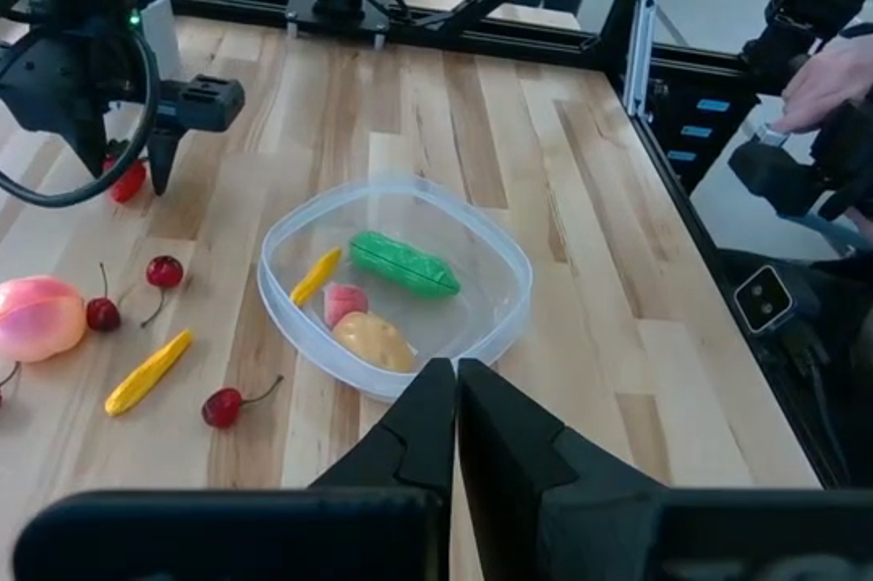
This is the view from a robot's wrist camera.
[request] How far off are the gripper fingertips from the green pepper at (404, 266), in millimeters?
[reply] 286 mm
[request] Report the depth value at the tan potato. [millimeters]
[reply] 349 mm
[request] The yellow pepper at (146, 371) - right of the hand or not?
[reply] No
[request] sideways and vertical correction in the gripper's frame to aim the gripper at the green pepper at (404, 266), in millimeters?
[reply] Left by 20 mm, down by 58 mm
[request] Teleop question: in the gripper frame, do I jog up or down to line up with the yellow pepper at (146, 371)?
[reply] Down
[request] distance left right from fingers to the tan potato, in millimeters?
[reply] Left by 38 mm
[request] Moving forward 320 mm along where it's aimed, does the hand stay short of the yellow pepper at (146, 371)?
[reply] No
